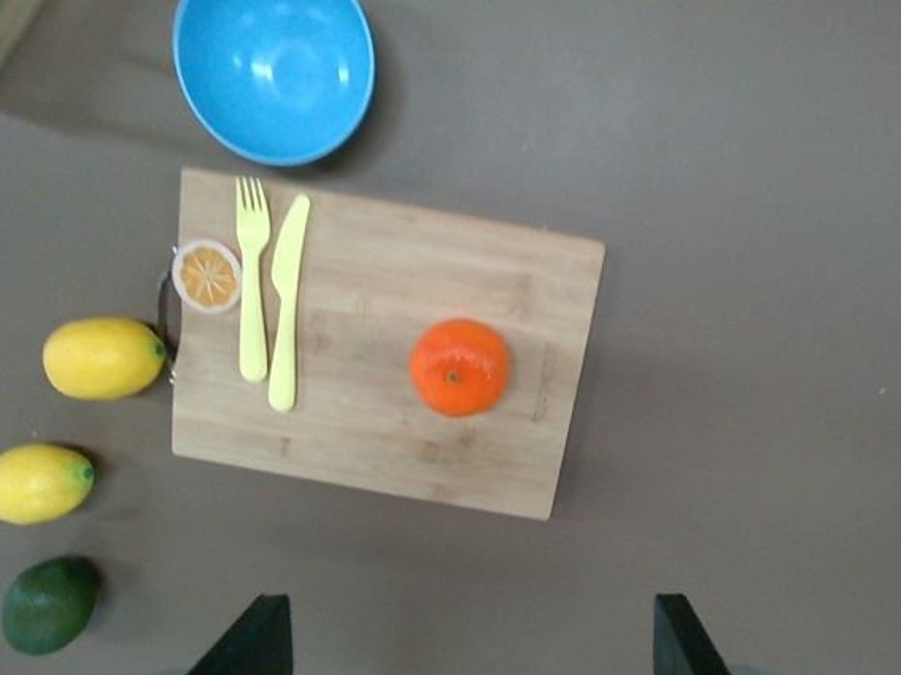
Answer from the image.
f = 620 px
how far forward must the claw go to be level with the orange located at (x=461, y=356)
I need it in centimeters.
approximately 28.3 cm
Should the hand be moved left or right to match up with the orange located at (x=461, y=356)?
left
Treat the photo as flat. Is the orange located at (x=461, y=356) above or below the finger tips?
above
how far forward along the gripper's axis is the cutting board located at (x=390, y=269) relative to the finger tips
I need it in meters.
approximately 0.329 m
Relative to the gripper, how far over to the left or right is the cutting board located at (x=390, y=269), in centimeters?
8.7 cm to the left
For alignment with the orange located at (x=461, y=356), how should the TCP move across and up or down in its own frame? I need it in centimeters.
2.7 cm to the left, 5.1 cm up
